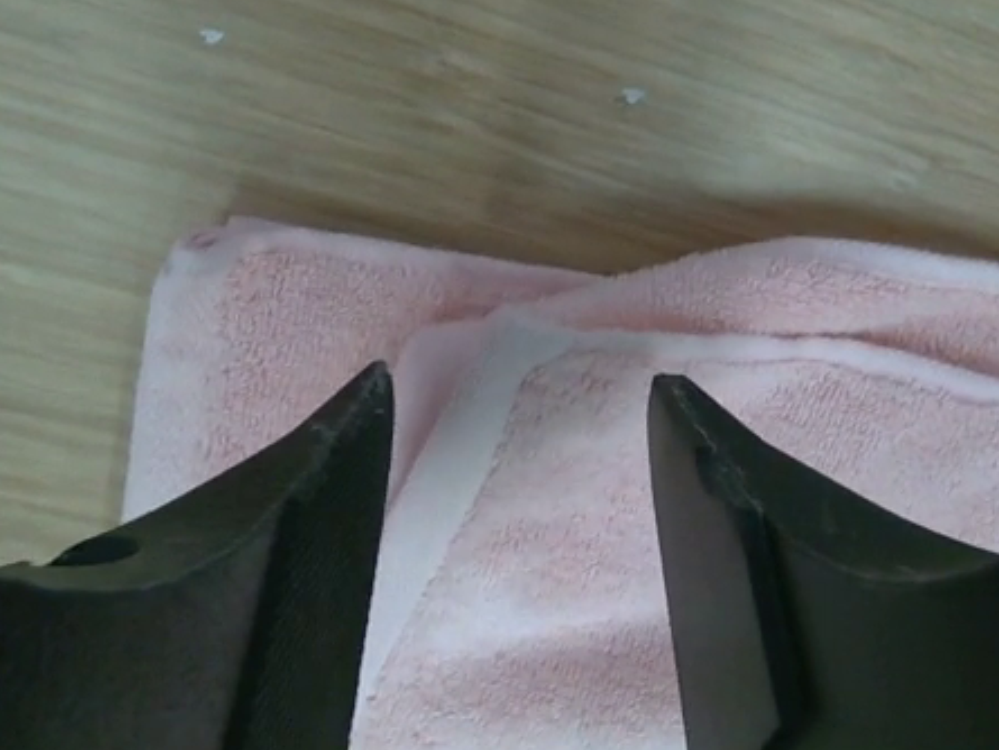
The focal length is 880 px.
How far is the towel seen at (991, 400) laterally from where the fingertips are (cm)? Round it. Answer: right 10
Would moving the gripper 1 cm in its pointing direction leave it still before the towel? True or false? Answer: true
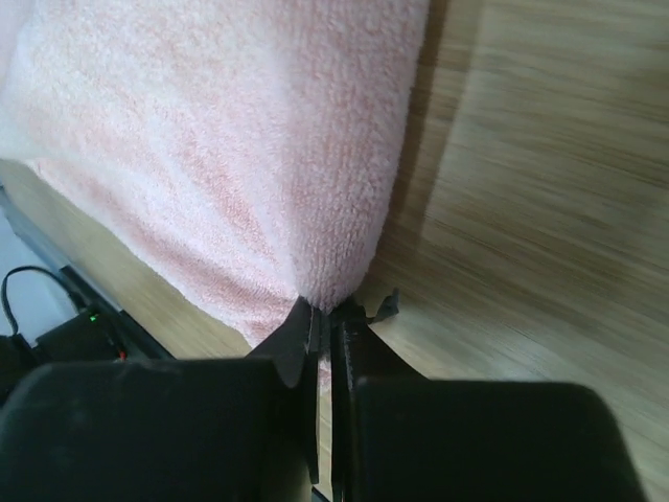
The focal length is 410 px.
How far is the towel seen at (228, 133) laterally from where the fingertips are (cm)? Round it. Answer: left 3
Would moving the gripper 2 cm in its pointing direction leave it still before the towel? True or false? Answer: true
